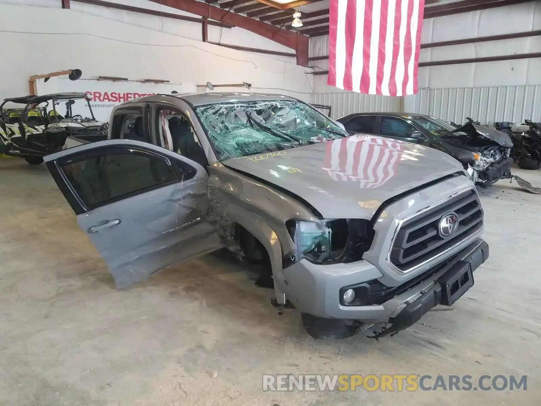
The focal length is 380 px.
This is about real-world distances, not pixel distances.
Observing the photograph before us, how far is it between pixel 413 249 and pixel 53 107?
31.3 ft

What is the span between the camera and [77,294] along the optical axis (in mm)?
3268

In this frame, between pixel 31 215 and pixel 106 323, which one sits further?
pixel 31 215

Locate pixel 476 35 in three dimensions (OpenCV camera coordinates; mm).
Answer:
(6166, -5005, 11453)

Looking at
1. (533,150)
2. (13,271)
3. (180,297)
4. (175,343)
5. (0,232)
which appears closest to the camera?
(175,343)

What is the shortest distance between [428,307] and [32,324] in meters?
2.73

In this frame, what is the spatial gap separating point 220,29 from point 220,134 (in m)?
12.1

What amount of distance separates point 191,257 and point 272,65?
44.3 ft

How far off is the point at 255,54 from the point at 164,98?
1210 centimetres

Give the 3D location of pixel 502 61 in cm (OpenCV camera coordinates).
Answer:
(674, -410, 1115)

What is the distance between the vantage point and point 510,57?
1095cm

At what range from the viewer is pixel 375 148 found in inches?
121

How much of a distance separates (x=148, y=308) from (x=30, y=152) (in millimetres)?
7543

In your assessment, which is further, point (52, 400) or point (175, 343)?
point (175, 343)

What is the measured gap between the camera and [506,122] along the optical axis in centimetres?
1009

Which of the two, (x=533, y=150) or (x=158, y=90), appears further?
(x=158, y=90)

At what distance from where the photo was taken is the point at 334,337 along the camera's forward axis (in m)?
2.24

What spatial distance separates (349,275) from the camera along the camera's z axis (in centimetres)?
202

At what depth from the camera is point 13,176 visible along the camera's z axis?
27.5 feet

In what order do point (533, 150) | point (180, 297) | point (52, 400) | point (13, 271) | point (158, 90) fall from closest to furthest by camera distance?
point (52, 400), point (180, 297), point (13, 271), point (533, 150), point (158, 90)

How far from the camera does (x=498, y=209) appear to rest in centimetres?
548

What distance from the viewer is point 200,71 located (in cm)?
1322

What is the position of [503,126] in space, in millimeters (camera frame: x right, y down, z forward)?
(6028, -1986, 9898)
